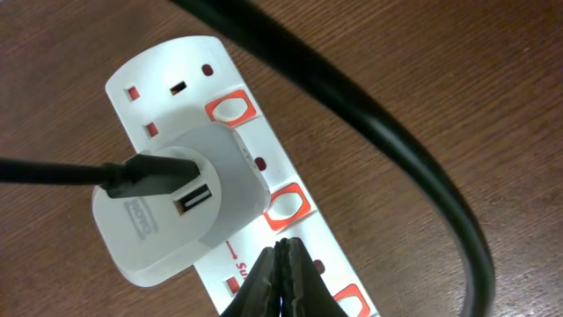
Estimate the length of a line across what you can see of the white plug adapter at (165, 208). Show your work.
Physical size ≈ 6.4 cm
Edges: (105, 243), (251, 160)
Size in pixels = √((251 - 105)² + (243 - 160)²) = 168 px
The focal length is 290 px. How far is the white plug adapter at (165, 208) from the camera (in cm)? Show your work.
Depth = focal length × physical size / size in pixels = 290 × 6.4 / 168 = 11.0 cm
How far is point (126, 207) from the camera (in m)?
0.107
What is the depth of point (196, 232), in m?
0.103
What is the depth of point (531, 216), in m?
0.145
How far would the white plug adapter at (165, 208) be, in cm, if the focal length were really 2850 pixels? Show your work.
Depth = focal length × physical size / size in pixels = 2850 × 6.4 / 168 = 108.6 cm
